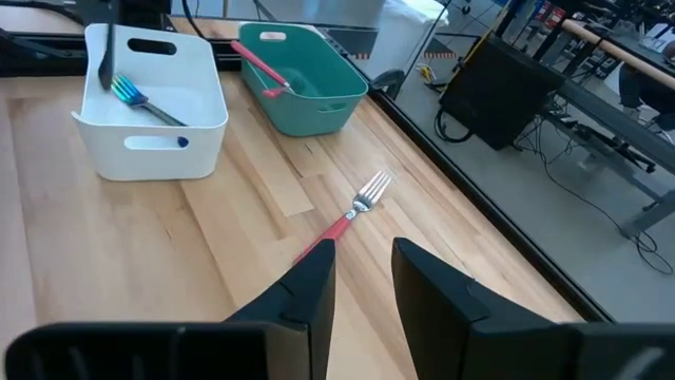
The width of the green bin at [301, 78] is 226 millimetres.
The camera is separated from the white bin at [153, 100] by 459 millimetres.
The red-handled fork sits 417 millimetres from the camera.
